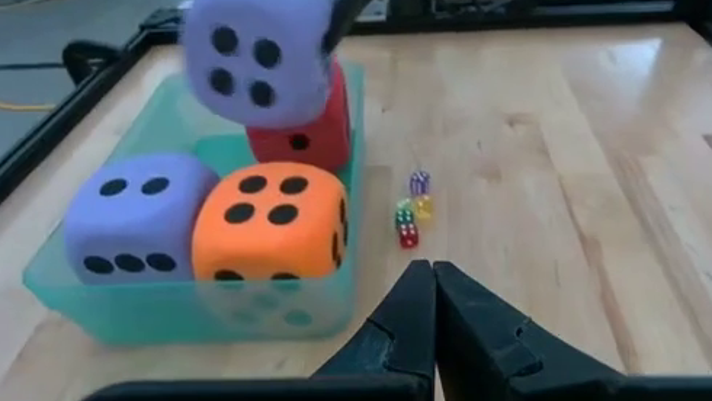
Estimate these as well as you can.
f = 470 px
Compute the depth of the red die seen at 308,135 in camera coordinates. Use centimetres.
32.3

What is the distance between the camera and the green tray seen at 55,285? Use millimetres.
266

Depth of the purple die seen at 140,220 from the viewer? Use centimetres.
26.9

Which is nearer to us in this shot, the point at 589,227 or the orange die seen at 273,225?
orange die seen at 273,225

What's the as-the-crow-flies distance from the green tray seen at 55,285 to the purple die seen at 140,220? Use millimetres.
56

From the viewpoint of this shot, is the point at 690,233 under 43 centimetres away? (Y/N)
Y

